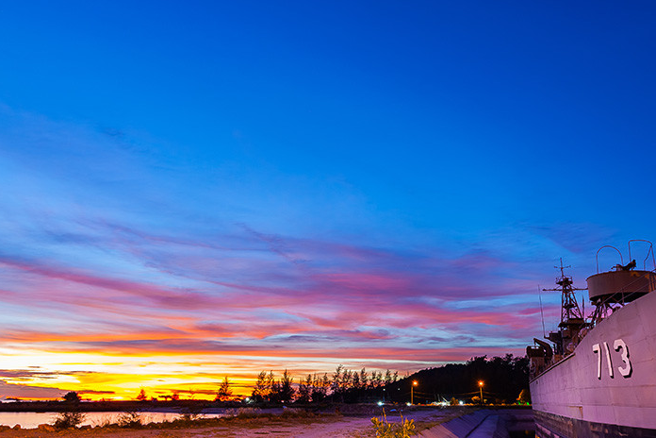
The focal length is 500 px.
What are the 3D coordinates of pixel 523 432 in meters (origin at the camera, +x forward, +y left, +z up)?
(45.86, -19.51, -21.27)

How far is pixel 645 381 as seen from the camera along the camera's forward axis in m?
13.3

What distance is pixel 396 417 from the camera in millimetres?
38527

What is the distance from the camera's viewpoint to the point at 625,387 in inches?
571

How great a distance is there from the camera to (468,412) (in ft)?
177

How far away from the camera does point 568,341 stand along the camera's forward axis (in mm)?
32606

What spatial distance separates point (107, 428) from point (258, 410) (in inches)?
1108

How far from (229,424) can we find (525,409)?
57.0 meters

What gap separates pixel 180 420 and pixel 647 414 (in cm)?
2519

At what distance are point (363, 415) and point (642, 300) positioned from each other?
3385cm

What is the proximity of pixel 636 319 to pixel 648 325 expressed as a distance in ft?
2.03

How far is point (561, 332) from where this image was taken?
3908 cm

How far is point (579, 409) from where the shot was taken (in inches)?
782

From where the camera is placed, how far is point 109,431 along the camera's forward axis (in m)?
23.0

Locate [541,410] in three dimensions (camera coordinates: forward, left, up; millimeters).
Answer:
(38395, -17882, -15989)

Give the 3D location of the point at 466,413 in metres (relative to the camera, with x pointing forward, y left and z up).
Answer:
(48.97, -14.50, -20.27)

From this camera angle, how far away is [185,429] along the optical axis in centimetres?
2429
